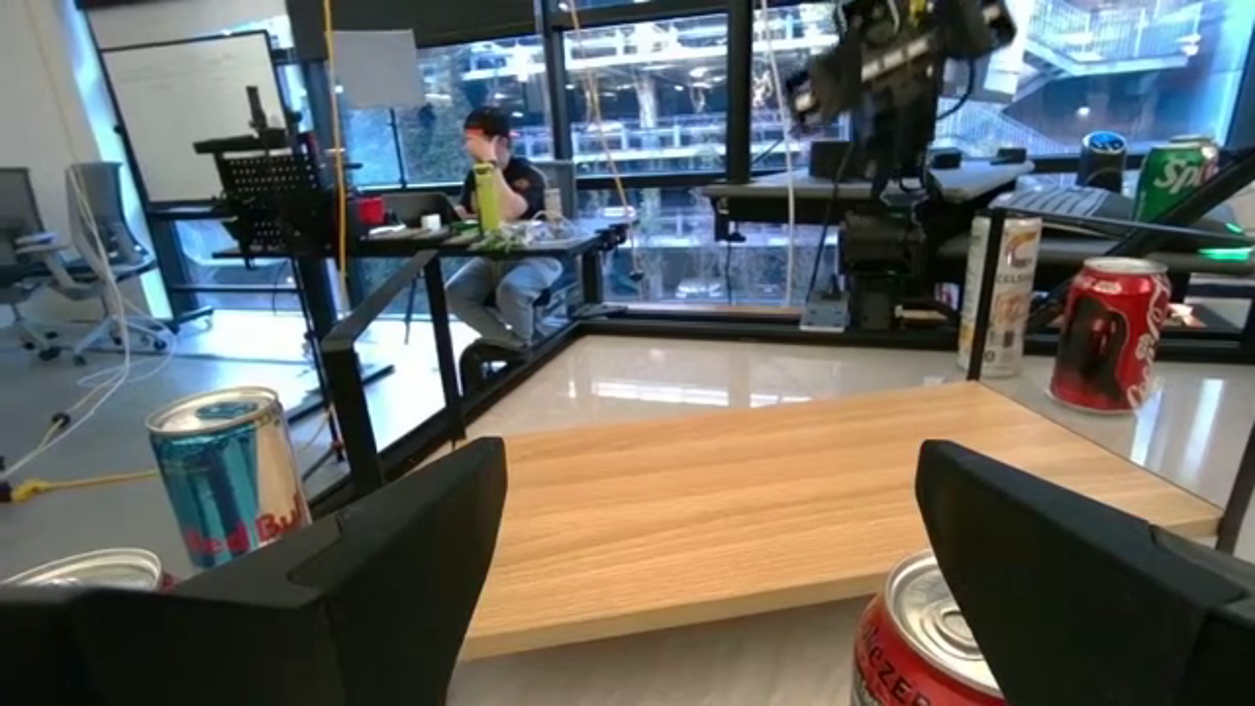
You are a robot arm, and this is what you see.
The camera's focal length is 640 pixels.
1. How long is the red Coca-Cola can at (x=1122, y=291)? In mm, please.
around 125 millimeters
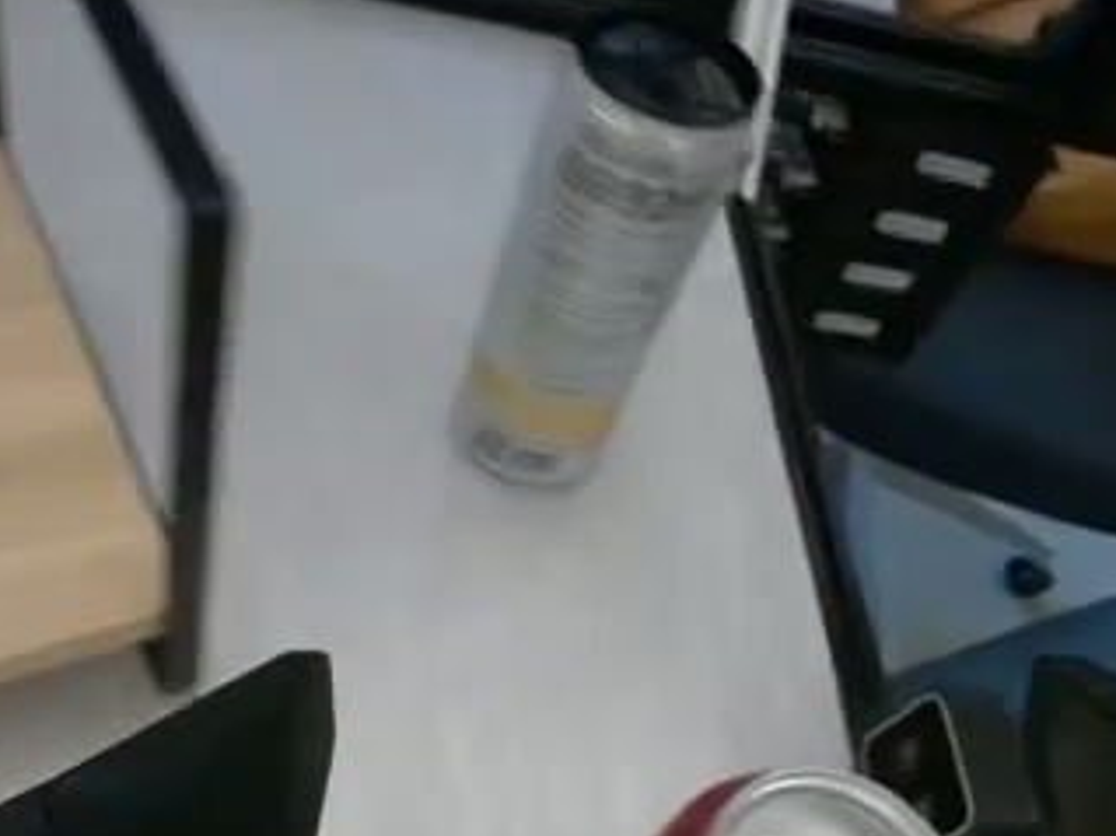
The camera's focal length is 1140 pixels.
2. How long is the slim blue-and-silver aluminium can at (x=648, y=127)? In mm, please.
around 156 millimeters
